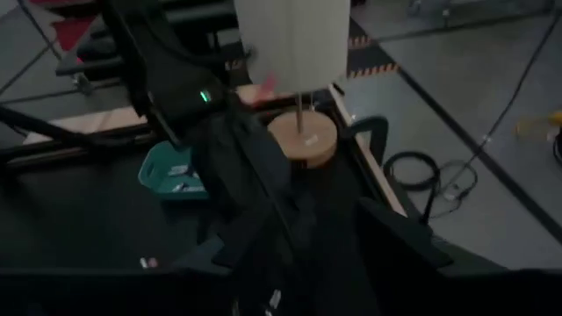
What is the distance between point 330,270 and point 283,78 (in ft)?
0.893

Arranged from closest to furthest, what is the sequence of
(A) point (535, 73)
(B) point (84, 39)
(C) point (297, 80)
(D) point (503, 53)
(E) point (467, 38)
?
1. (C) point (297, 80)
2. (B) point (84, 39)
3. (A) point (535, 73)
4. (D) point (503, 53)
5. (E) point (467, 38)

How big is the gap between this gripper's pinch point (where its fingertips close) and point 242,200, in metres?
0.122

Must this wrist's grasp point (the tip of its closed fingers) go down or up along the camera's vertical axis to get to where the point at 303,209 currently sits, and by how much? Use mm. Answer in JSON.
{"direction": "down", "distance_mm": 28}

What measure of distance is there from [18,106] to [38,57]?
992 mm

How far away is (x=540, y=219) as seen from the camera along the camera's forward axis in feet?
4.323

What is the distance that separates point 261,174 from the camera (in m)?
0.227

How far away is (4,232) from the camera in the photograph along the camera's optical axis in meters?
0.488

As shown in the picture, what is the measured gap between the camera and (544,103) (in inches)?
74.69

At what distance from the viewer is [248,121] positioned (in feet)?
0.765

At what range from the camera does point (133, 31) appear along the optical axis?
268 mm

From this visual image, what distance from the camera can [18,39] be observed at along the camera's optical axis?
3.334m

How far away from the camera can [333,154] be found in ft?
1.789

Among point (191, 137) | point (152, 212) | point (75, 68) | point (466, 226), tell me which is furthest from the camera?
point (466, 226)

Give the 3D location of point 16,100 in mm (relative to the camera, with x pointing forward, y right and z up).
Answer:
(2464, -2333, 514)

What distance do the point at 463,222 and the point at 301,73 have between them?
1333mm

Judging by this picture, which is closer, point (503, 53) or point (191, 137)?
point (191, 137)

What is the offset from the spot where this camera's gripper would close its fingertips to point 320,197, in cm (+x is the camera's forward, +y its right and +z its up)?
(37.3, 5.2, -4.5)

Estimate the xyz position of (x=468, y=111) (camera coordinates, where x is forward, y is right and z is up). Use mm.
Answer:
(1910, 1247, 326)

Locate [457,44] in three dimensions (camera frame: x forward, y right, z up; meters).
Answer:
(2.574, 1.579, 1.048)

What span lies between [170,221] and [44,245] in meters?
0.208

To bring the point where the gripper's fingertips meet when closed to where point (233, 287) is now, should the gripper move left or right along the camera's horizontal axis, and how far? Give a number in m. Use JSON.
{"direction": "left", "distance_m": 0.021}

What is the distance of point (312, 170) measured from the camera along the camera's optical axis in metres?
0.523

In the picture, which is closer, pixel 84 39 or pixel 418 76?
pixel 84 39

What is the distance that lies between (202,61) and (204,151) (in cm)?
9.8

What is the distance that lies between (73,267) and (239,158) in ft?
1.270

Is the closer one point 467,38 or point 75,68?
point 75,68
